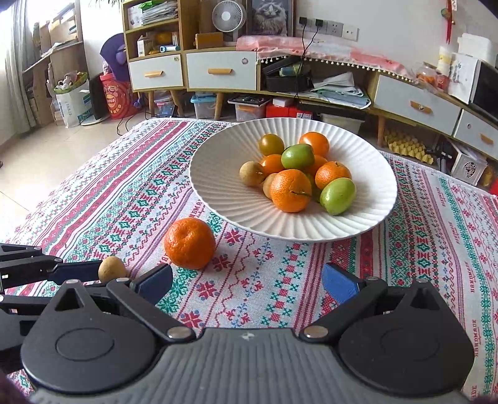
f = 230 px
How do I get the white ribbed plate at (217, 162) to the location of the large orange at (189, 239)? Answer in camera directions: left/right, up/down, forward/back. (in cm) Use signs: + is left and up and forward.
=> 1.0, -7.3, -7.7
Along the horizontal axis of the image, is the small green fruit at (338, 195) left or right of the small brown fruit at (111, 268)?
=> right
The small green fruit at (338, 195) remains still. In the picture, must the small brown fruit at (111, 268) travel down or up to get to it?
=> up
With the gripper camera view in mind, would the large orange at (189, 239) be wider than 9.9 cm?
=> no
hey, quick one: if someone slid the white ribbed plate at (217, 162) over to the small brown fruit at (111, 268), would it be getting closer to the camera or farther from it?
=> closer
